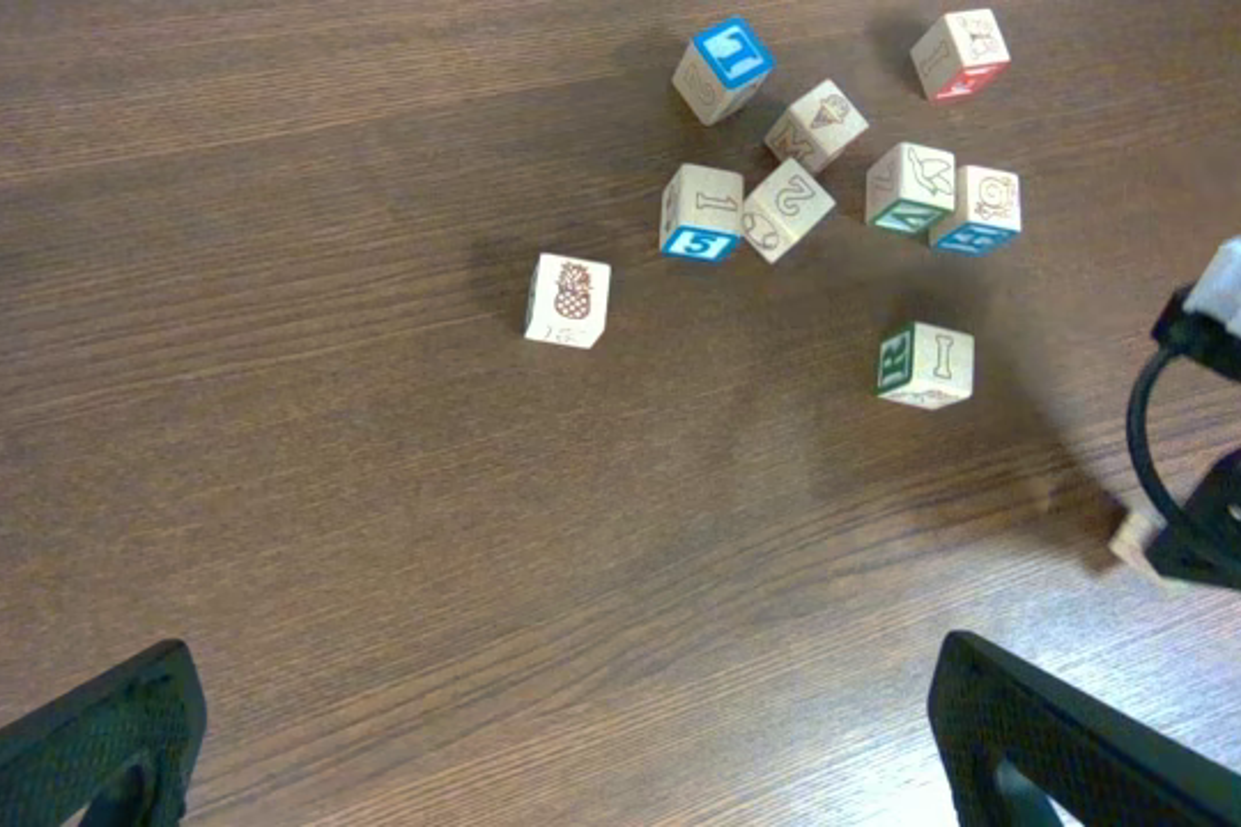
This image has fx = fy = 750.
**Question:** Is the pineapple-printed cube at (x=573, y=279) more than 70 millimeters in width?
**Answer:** nope

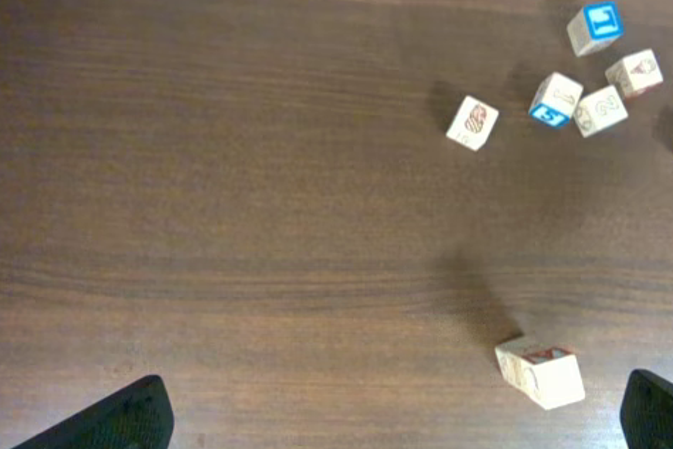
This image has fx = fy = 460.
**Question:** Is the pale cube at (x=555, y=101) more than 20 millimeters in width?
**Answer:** yep

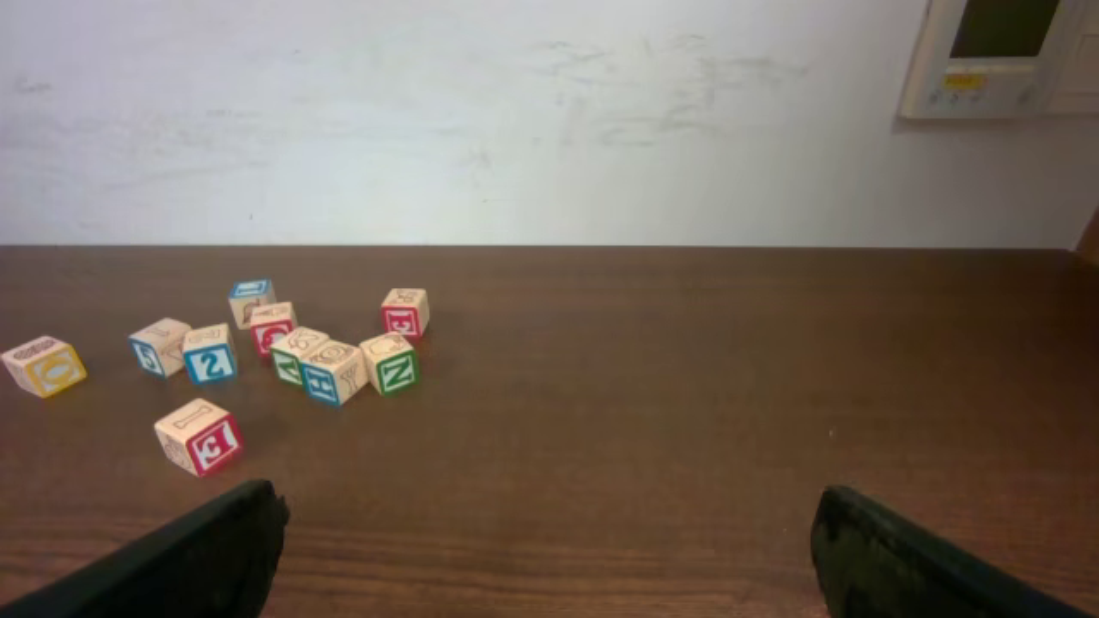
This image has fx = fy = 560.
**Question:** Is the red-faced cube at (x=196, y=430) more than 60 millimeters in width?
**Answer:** nope

